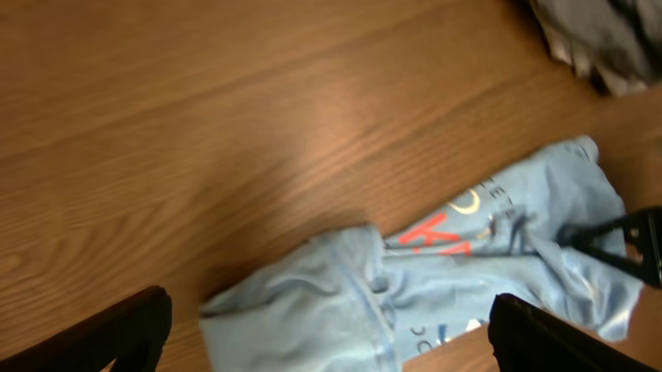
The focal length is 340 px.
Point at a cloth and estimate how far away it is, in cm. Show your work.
Position in the image: (331, 336)
Endpoints: (206, 346), (572, 246)
Size in pixels = √((572 − 206)² + (346 − 246)²) = 379 px
True size ≈ 38.0 cm
Depth = focal length × true size / size in pixels = 340 × 38.0 / 379 = 34.1 cm
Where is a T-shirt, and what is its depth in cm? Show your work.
Position in the image: (434, 279)
Endpoints: (207, 350), (569, 247)
Size in pixels = √((569 − 207)² + (350 − 247)²) = 376 px
True size ≈ 37.5 cm
Depth = focal length × true size / size in pixels = 340 × 37.5 / 376 = 33.9 cm
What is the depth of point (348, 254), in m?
0.322
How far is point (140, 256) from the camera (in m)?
0.329
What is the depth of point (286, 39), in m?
0.344
